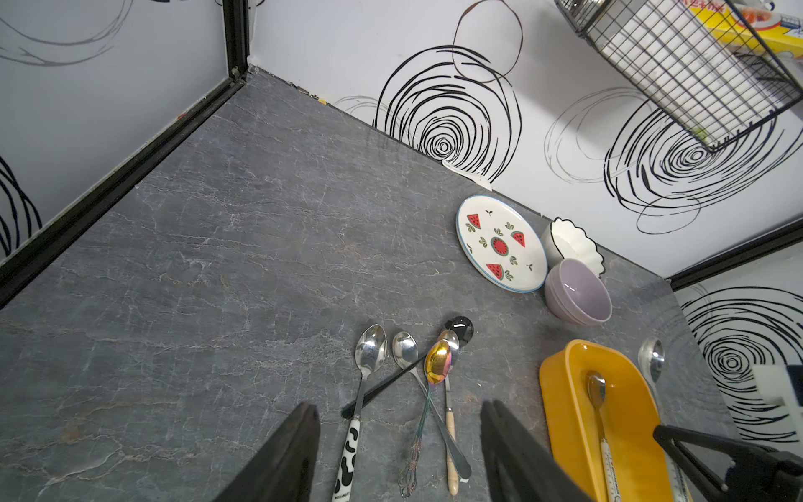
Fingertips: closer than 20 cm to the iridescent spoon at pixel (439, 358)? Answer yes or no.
No
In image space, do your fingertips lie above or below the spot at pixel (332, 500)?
Above
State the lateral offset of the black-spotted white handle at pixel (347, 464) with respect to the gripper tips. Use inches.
Left: 2.0 in
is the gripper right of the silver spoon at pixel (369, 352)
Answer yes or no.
Yes
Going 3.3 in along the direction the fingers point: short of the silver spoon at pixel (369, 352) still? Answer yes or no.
Yes
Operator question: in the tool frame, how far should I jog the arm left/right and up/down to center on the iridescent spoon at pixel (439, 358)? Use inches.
Right: 2.1 in, down: 7.5 in
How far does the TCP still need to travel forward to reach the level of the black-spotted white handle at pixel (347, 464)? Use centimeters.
9.6 cm
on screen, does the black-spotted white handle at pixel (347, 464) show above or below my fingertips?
Below
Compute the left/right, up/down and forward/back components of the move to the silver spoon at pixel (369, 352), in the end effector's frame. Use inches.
Left: 1.4 in, down: 6.5 in, forward: 7.5 in
